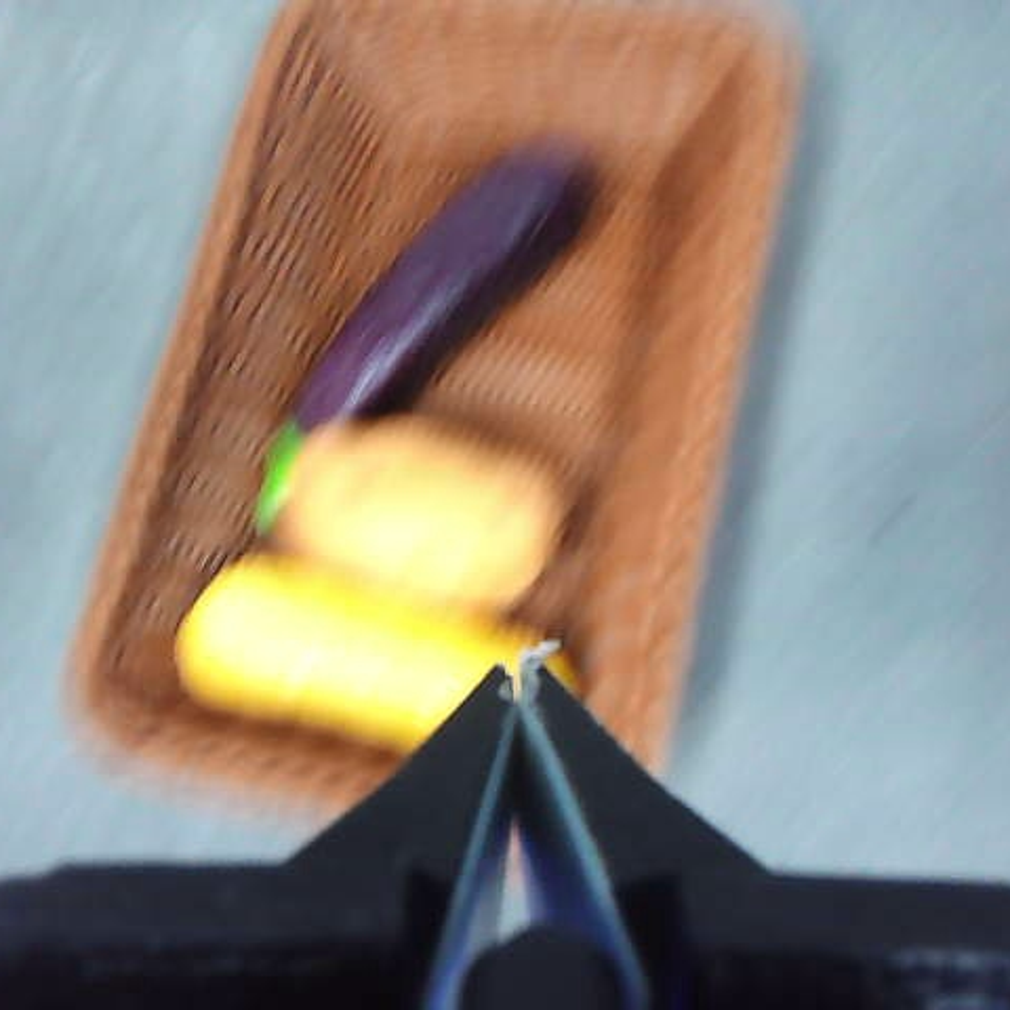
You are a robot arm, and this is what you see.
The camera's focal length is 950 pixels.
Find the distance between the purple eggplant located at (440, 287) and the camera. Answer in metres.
I'd estimate 0.339 m.
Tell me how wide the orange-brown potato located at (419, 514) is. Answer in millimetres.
54 mm or so.
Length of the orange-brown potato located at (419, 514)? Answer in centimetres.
Estimated 9.0 cm.
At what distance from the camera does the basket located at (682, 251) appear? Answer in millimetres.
Around 370 mm.
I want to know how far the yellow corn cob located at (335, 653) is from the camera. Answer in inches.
The camera is 12.2 in from the yellow corn cob located at (335, 653).
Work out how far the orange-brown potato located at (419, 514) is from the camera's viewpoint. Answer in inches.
About 11.8 in.
